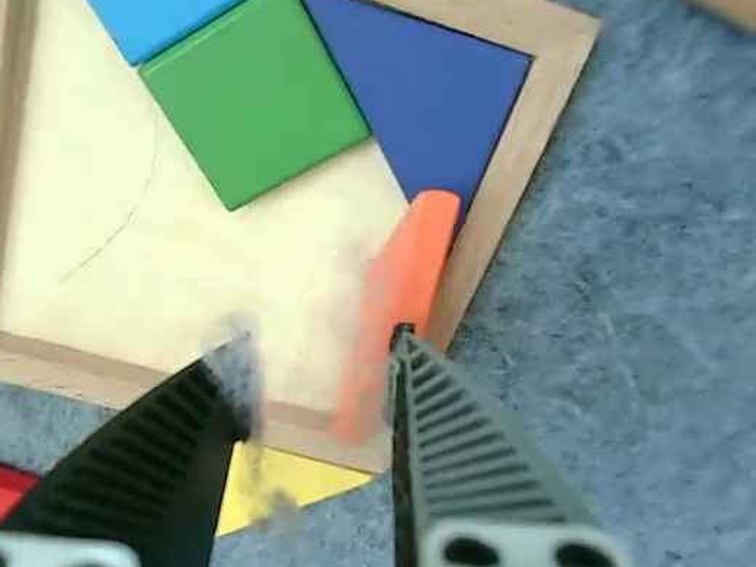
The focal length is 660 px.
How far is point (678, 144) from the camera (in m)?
0.139
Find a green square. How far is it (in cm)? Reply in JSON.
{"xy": [250, 90], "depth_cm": 12.7}
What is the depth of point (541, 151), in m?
0.134
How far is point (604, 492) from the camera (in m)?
0.188
